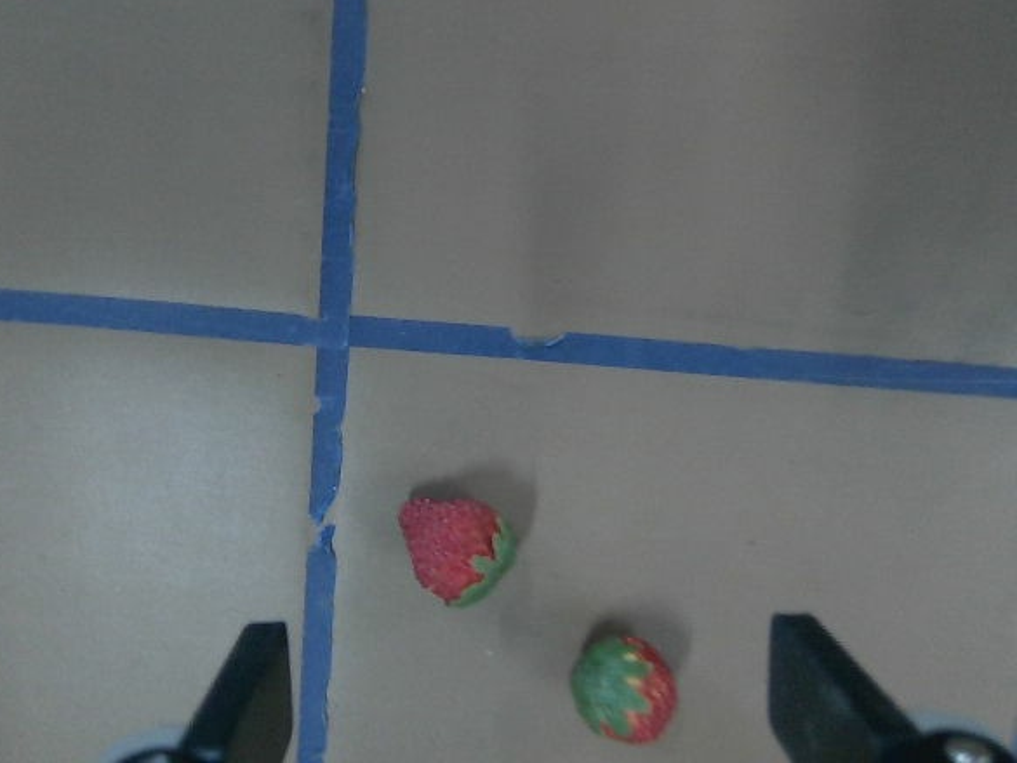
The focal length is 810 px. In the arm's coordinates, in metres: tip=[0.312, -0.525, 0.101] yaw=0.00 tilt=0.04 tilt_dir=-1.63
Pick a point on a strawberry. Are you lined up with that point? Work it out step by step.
Strawberry: at (458, 541)
Going straight down, the gripper lands at: (504, 486)
Error right in the picture ≈ -0.015 m
Error up in the picture ≈ -0.008 m
Picture right, in the arm's axes = (cos(yaw), sin(yaw)) = (cos(0.00), sin(0.00)) = (1.000, 0.000)
Picture up, in the arm's axes = (-sin(yaw), cos(yaw)) = (0.000, 1.000)
Move = error right × picture right + error up × picture up = -0.015 × (1.000, 0.000) + (-0.008) × (0.000, 1.000) = (-0.015, -0.008) m
Goal = tip + move = (0.312, -0.525) + (-0.015, -0.008) = (0.297, -0.533) m
Distance to move = √((-0.015)² + (-0.008)²) = 0.017 m
Lined up (within 0.02 m)? 0.017 < 0.02, so yes
